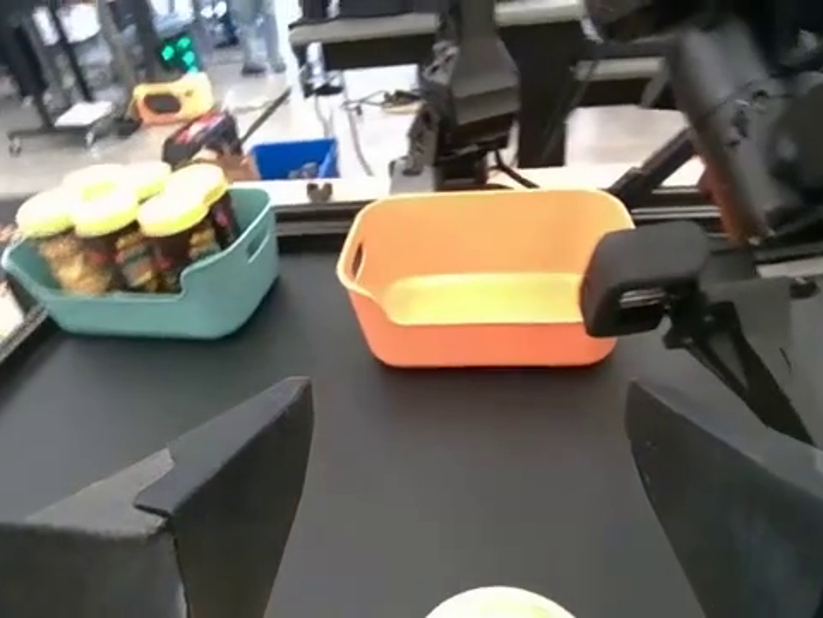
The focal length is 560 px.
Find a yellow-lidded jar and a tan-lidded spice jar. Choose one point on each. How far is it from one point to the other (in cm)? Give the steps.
Yellow-lidded jar: at (174, 217), depth: about 41.8 cm
Tan-lidded spice jar: at (43, 217), depth: about 43.7 cm
Difference across the image: about 11.3 cm
Depth difference = 43.7 - 41.8 = 1.9 cm
Total distance = sqrt(difference across the image^2 + depth difference^2) = sqrt(11.3^2 + 1.9^2) = 11.5 cm
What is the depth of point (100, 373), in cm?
44.5
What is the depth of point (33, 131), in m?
3.791
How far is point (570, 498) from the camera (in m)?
0.316
